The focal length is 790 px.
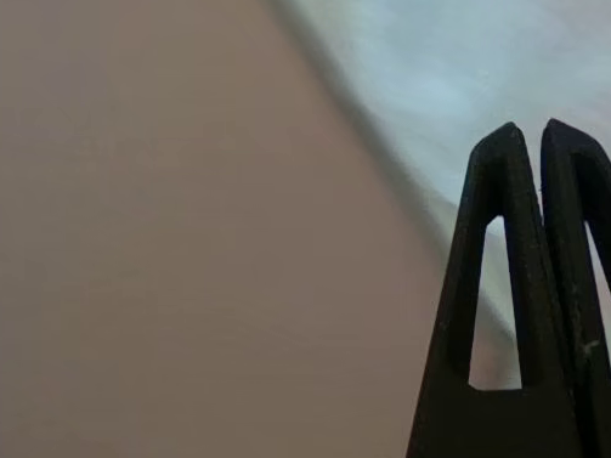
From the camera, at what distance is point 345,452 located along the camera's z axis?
443 millimetres

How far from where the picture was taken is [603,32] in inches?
24.02

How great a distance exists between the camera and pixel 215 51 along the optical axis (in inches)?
21.70

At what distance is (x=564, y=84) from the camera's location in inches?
24.88

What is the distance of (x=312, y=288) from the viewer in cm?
49.4

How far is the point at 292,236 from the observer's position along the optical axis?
50.7cm

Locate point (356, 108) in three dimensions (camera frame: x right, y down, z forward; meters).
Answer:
(0.042, -0.096, 0.628)

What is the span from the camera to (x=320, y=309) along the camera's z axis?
48.7cm

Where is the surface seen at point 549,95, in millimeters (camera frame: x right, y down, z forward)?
(206, -113, 639)

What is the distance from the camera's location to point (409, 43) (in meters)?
0.647

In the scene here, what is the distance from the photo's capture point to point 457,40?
64.7cm

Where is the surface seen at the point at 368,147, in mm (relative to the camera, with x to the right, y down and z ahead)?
(52, -66, 636)
